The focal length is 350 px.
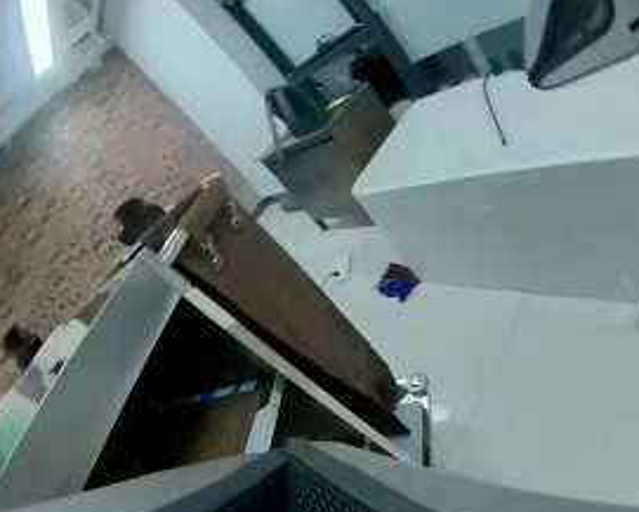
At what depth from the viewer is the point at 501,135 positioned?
1130 mm

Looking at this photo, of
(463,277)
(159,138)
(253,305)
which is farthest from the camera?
(159,138)

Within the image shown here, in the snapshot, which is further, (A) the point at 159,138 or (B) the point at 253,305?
(A) the point at 159,138

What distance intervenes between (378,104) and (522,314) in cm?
151.6

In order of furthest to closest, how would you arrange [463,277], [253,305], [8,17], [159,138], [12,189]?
[159,138]
[12,189]
[8,17]
[463,277]
[253,305]

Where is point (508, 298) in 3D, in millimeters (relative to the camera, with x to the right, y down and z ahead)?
(736, 159, 1323)

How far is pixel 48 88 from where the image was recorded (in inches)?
105.63

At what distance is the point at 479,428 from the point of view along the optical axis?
40.16 inches

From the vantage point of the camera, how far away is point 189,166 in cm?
372.1

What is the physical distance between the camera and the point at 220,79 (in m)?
2.841

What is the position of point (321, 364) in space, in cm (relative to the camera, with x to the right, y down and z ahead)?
(0.8, 23.8, 76.4)

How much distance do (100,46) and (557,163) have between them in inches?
156.43

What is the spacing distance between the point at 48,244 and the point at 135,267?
338.4 centimetres

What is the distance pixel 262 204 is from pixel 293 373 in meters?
3.700

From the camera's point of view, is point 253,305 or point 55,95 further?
point 55,95

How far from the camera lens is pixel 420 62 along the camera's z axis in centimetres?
218.0

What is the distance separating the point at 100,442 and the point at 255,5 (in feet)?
9.659

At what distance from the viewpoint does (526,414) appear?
37.91 inches

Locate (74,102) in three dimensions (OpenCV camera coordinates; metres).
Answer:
(-2.415, -1.584, 2.968)

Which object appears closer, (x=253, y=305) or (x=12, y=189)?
(x=253, y=305)

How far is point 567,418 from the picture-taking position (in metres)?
0.882

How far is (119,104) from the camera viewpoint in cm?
324.4

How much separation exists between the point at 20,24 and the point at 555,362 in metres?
4.019
